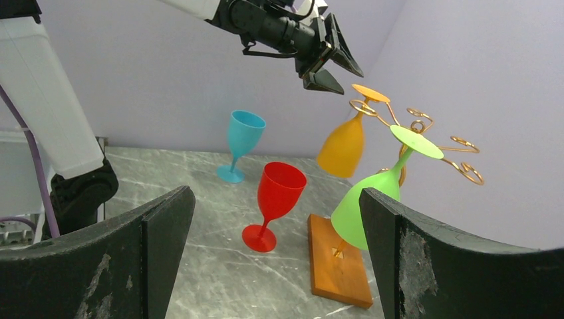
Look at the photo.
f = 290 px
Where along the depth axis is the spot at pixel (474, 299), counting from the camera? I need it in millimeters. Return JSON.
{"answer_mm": 60}
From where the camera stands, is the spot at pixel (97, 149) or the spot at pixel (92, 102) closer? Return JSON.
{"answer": "spot at pixel (97, 149)"}
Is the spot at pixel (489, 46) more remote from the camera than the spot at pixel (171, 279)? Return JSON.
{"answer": true}
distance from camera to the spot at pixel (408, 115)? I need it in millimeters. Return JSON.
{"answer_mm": 824}
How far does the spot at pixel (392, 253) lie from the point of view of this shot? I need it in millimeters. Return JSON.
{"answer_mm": 105}
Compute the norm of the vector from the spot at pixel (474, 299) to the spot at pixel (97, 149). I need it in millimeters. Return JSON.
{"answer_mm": 437}
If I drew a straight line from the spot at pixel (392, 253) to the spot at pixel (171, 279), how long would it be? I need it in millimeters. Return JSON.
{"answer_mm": 91}
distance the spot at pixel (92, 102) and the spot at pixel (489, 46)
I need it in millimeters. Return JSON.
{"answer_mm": 907}
